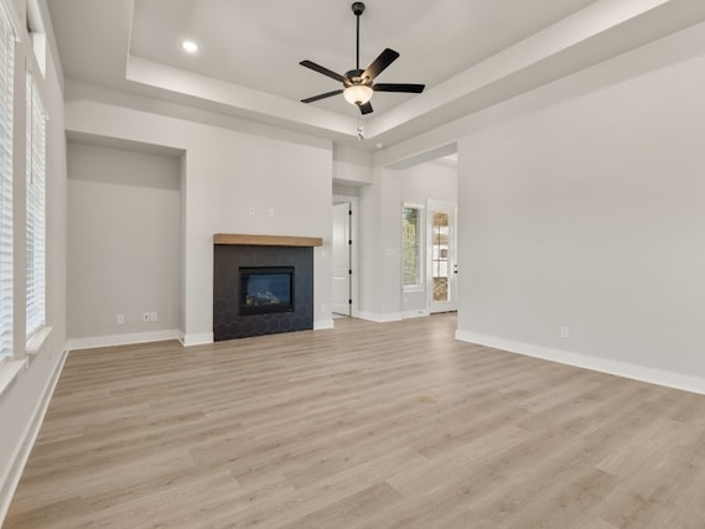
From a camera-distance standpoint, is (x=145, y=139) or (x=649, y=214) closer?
(x=649, y=214)

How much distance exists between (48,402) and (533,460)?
3.39 meters

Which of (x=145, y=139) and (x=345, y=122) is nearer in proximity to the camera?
(x=145, y=139)

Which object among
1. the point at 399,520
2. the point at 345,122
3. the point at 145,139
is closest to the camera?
the point at 399,520

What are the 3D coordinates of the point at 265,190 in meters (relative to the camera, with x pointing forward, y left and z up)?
(5.57, 1.28, 1.10)

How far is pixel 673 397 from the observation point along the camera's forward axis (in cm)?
318

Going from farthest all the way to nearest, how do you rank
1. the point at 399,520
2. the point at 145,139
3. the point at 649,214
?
the point at 145,139 > the point at 649,214 > the point at 399,520

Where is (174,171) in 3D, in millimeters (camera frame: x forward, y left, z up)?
(5281, 2510, 1306)

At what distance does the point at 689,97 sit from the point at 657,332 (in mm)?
2076

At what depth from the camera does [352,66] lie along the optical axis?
4513 millimetres

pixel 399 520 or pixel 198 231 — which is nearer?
pixel 399 520

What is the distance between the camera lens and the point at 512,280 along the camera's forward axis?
475 centimetres

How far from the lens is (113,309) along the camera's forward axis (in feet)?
15.8

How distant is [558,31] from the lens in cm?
369

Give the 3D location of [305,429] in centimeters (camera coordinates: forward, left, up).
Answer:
(248, 31, -107)

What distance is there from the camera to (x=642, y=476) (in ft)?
6.60

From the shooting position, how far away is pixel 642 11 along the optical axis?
3.14m

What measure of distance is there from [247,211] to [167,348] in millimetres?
2104

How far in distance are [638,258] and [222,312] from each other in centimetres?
475

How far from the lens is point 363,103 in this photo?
150 inches

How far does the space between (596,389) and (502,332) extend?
1.54m

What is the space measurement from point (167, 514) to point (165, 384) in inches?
74.5

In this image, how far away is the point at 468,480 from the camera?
1945 millimetres
